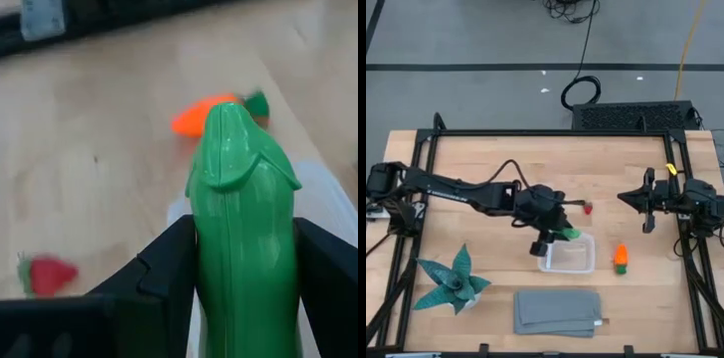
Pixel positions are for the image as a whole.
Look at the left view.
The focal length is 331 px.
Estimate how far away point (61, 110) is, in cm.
34.1
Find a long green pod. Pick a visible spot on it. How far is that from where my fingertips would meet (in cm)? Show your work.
Where the fingertips would meet: at (250, 235), depth ≈ 11.0 cm
Long green pod: at (243, 237), depth ≈ 8.3 cm
Forward = object depth - fingertip depth = 8.3 - 11.0 = -2.7 cm
Right of the fingertips ≈ -0.4 cm
Down from the fingertips ≈ -0.4 cm
Total distance = √(forward² + right² + down²) = √((-2.7)² + (-0.4)² + (-0.4)²) = 2.8 cm
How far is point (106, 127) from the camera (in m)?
0.33
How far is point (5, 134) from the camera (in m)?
0.33
